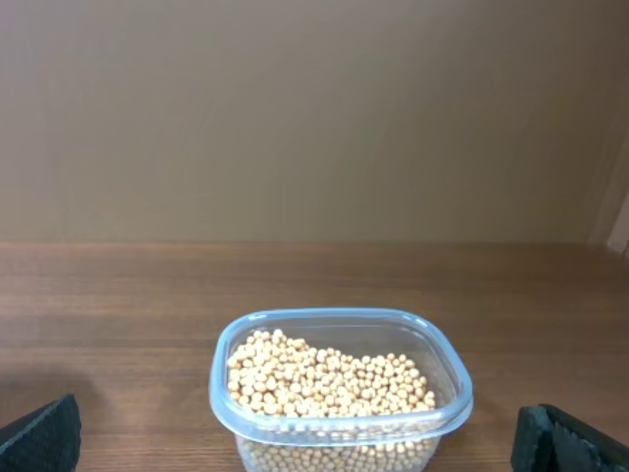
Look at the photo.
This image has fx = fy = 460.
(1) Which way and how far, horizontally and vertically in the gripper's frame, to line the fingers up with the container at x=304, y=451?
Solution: Move the gripper 0.1cm to the left and 13.9cm down.
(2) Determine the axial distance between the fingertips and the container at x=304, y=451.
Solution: I'd say 12.1cm.
